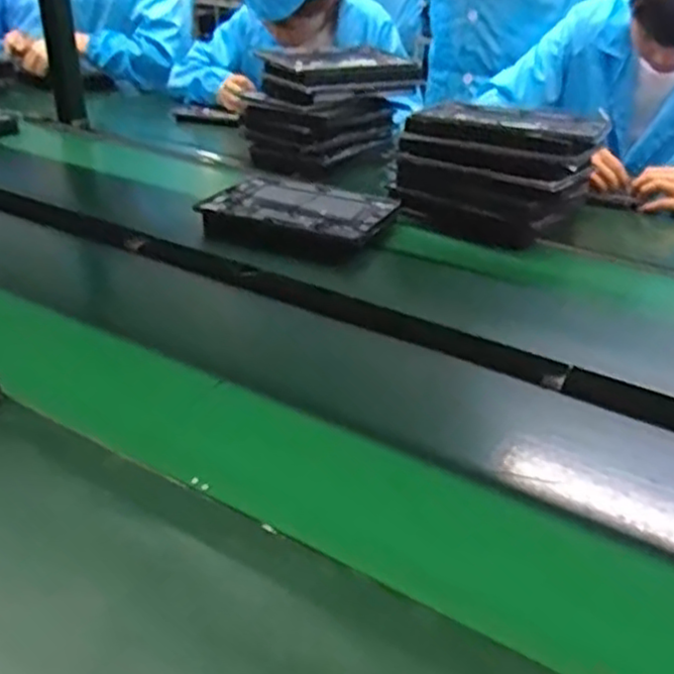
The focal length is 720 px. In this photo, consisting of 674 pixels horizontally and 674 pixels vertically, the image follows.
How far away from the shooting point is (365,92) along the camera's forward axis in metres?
1.223

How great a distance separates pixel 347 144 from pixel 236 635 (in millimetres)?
913

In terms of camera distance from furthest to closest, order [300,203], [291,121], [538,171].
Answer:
1. [291,121]
2. [300,203]
3. [538,171]

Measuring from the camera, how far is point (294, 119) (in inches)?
46.46

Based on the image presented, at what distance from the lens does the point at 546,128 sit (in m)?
0.962

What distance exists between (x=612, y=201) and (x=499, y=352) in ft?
1.711

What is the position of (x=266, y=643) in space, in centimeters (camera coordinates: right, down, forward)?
(-4.4, 19.3, 45.5)

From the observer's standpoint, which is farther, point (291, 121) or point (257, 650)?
point (291, 121)

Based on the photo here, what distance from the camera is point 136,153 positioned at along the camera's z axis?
137.4 centimetres

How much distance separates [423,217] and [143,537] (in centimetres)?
65.2

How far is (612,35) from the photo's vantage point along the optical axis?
1230 millimetres

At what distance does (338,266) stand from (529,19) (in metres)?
0.863

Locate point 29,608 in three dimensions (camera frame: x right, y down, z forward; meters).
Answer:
(-0.201, 0.178, 0.472)

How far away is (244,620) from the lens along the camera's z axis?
0.470 m

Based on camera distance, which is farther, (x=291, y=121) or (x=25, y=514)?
(x=291, y=121)

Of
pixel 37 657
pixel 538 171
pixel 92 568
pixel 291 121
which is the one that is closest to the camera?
pixel 37 657

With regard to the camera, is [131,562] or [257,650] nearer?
[257,650]

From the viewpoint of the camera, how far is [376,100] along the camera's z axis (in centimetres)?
123.7

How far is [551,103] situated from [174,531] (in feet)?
3.503

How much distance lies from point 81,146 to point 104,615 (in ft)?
3.594

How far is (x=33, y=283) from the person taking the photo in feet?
3.987

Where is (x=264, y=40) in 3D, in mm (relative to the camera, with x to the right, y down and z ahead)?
(-154, -634, 1547)

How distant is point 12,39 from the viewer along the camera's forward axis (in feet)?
5.607
